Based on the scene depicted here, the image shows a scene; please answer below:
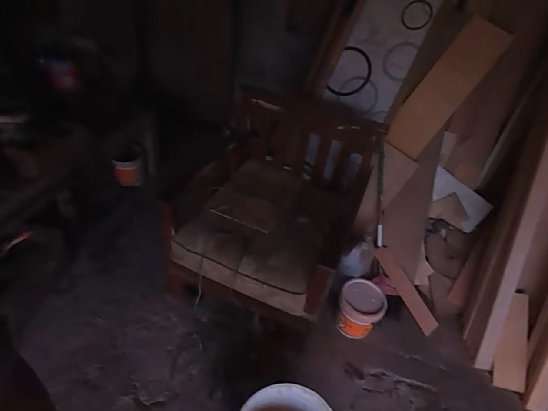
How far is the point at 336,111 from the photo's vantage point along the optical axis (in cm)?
147.4

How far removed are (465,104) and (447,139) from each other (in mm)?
183

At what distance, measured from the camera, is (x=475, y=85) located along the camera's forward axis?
162.9cm

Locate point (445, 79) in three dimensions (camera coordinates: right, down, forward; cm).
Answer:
(82.4, -60.6, 166.1)

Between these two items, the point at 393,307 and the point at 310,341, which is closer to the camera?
the point at 310,341

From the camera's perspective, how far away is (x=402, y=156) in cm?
164.1

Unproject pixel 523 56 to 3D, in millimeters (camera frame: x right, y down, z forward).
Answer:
(1122, -669, 1557)

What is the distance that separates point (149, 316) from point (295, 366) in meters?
0.65

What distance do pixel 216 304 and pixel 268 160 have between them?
30.35 inches

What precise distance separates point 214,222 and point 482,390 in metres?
1.29

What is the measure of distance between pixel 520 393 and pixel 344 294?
0.80 meters

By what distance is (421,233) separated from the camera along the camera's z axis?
5.595 ft

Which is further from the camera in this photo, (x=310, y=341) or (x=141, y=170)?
(x=141, y=170)

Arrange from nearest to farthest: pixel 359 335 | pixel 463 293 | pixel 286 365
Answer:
pixel 286 365 < pixel 359 335 < pixel 463 293

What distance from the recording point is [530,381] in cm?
140.8

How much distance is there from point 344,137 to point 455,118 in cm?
62.3

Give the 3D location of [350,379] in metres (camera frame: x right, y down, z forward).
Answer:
(0.308, 0.699, 1.387)

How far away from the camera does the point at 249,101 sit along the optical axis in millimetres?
1530

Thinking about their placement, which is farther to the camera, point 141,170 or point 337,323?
point 141,170

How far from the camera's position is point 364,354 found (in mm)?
1471

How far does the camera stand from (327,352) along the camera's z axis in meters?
1.43

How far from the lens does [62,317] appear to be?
141.9cm

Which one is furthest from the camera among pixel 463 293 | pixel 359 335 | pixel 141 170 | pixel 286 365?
pixel 141 170
